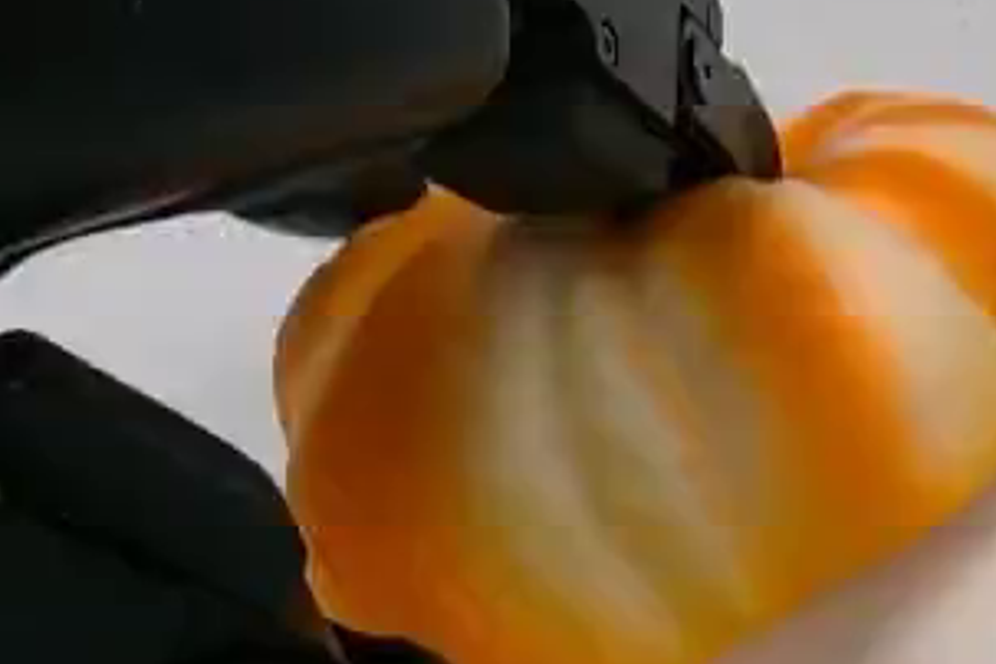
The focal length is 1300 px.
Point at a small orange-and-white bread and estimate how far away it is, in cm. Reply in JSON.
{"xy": [593, 451], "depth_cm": 14.4}
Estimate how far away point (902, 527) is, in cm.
15.2
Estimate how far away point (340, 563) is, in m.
0.156
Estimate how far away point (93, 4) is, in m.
0.063
